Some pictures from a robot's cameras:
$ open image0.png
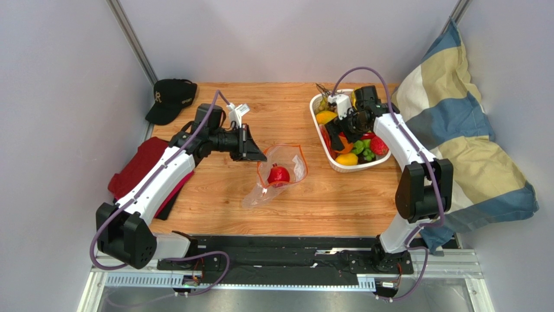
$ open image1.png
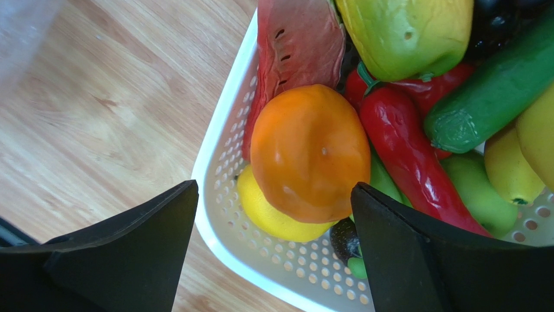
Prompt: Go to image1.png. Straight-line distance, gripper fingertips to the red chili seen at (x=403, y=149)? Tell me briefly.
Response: About 7.9 cm.

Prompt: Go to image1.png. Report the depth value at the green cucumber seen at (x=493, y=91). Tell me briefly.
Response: About 13.5 cm from the camera.

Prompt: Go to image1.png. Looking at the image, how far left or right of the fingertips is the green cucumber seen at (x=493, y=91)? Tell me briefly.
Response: Maybe 10.9 cm right.

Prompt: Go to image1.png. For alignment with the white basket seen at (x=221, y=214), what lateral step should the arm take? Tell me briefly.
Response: Something like 3.9 cm left.

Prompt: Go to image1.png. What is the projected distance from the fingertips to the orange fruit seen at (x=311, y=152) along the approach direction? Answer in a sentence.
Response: That'd be 1.8 cm.

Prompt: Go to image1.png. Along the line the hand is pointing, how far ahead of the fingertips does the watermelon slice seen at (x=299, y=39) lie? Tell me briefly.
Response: 6.4 cm or so.

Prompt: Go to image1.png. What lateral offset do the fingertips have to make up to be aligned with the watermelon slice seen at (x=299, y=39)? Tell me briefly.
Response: Estimate: 1.5 cm right.

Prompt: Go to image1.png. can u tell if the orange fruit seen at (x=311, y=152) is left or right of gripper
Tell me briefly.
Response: From what I can see, right.

